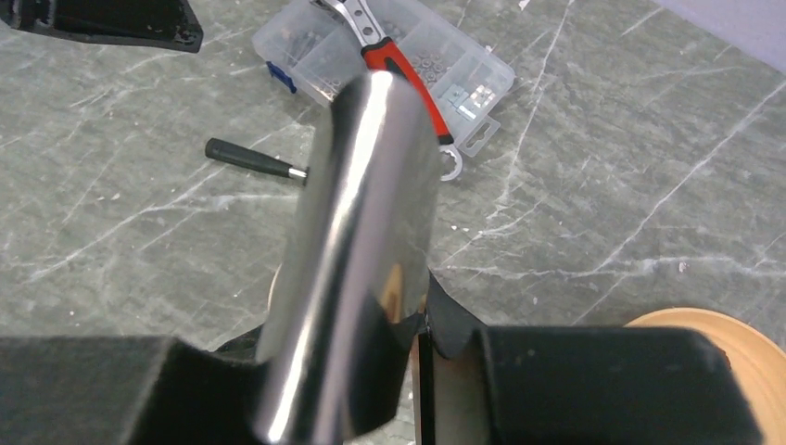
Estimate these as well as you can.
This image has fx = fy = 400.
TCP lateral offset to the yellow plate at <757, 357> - right: 29.5 cm
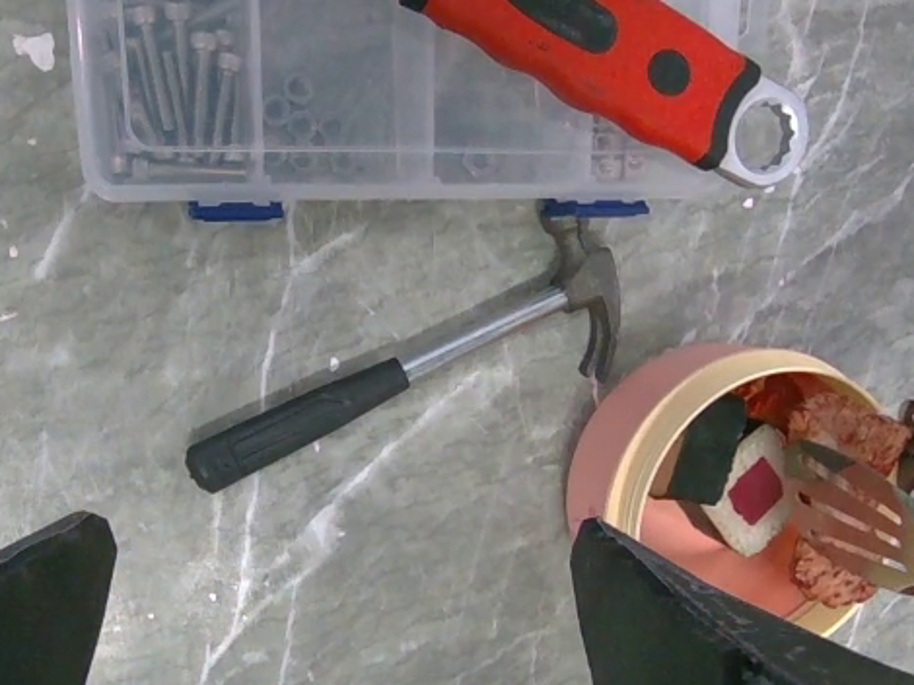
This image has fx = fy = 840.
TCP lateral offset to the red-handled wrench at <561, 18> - right: 5.7 cm
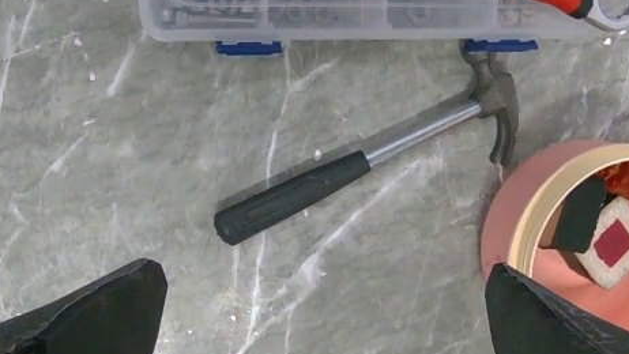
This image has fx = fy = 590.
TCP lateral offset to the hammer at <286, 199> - left: 2.4 cm
